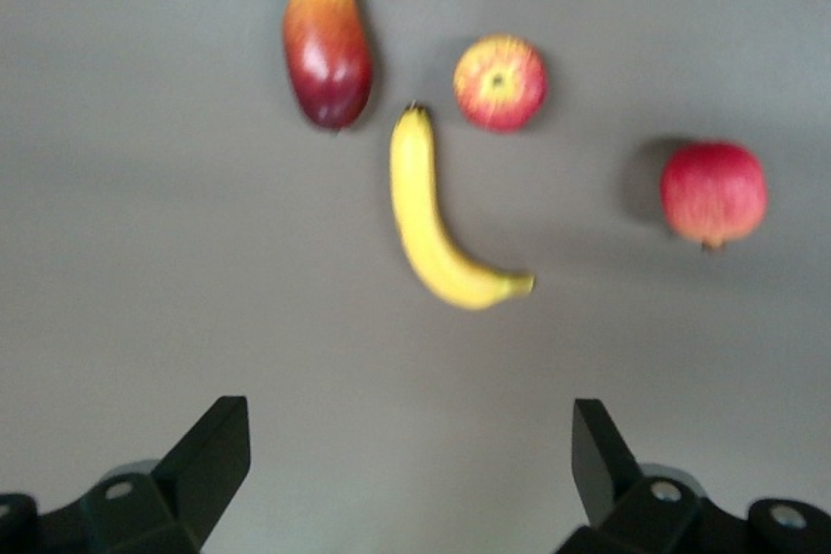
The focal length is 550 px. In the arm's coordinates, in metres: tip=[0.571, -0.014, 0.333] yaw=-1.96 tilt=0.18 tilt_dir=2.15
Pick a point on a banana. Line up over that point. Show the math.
Banana: pixel (421, 219)
Going straight down, the gripper lands at: (472, 199)
Error right in the picture ≈ -0.041 m
Error up in the picture ≈ -0.010 m
Picture right, in the arm's axes = (cos(yaw), sin(yaw)) = (cos(-1.96), sin(-1.96)) = (-0.379, -0.925)
Picture up, in the arm's axes = (-sin(yaw), cos(yaw)) = (0.925, -0.379)
Move = error right × picture right + error up × picture up = -0.041 × (-0.379, -0.925) + (-0.010) × (0.925, -0.379) = (0.006, 0.042) m
Target = tip + move = (0.571, -0.014) + (0.006, 0.042) = (0.577, 0.028) m
Distance to move = √(0.006² + 0.042²) = 0.042 m
Lined up to begin with (within 0.02 m)? 0.042 ≥ 0.02, so no
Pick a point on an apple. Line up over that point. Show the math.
Apple: pixel (502, 83)
Going straight down, the gripper lands at: (472, 199)
Error right in the picture ≈ 0.026 m
Error up in the picture ≈ 0.099 m
Picture right, in the arm's axes = (cos(yaw), sin(yaw)) = (cos(-1.96), sin(-1.96)) = (-0.379, -0.925)
Picture up, in the arm's axes = (-sin(yaw), cos(yaw)) = (0.925, -0.379)
Move = error right × picture right + error up × picture up = 0.026 × (-0.379, -0.925) + 0.099 × (0.925, -0.379) = (0.082, -0.062) m
Target = tip + move = (0.571, -0.014) + (0.082, -0.062) = (0.653, -0.076) m
Distance to move = √(0.082² + (-0.062)²) = 0.103 m
Lined up to begin with (within 0.02 m)? 0.103 ≥ 0.02, so no
